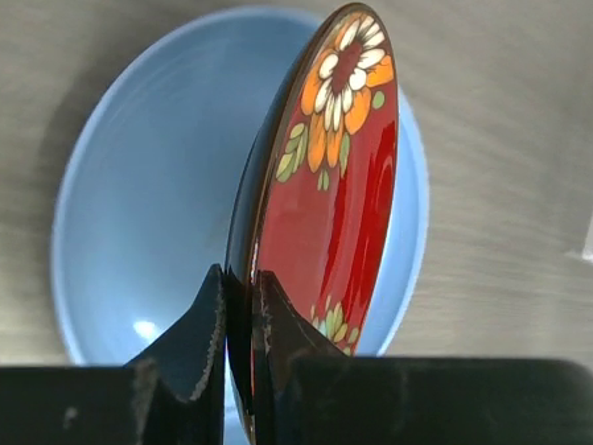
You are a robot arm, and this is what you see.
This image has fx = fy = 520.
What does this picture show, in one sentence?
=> A black gripper holds a glossy red dish with a painted floral design by its edge, above a light blue plate on a greyish-brown surface.
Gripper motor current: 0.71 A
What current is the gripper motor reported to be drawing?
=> The gripper motor current is reported as 0.71 A.
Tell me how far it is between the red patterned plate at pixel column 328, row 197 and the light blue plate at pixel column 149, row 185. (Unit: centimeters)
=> Approximately 8 cm
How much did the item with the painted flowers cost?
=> The photo can't tell us what it cost.
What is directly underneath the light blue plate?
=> A greyish-brown surface
